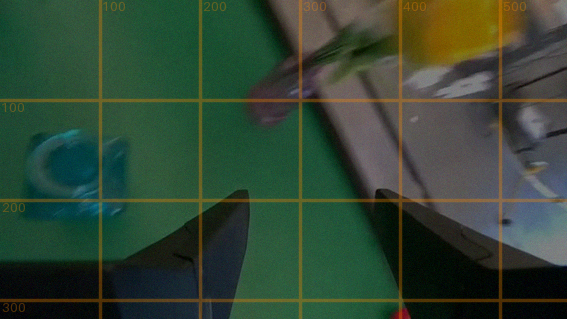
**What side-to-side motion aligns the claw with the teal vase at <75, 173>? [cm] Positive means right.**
-16.1

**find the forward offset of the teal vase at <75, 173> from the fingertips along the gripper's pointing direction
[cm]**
9.4

